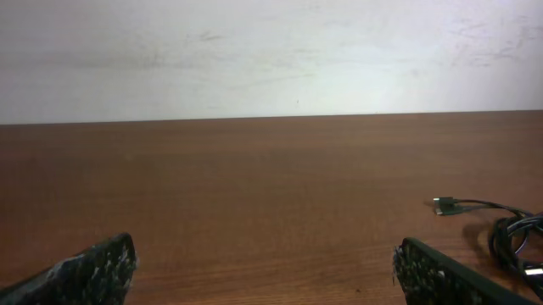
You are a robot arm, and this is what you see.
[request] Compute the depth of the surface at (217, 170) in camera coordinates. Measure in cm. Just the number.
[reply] 44.0
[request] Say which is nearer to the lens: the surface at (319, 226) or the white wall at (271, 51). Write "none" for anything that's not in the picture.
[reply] surface at (319, 226)
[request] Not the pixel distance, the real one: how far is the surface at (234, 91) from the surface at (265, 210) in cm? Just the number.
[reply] 32.3
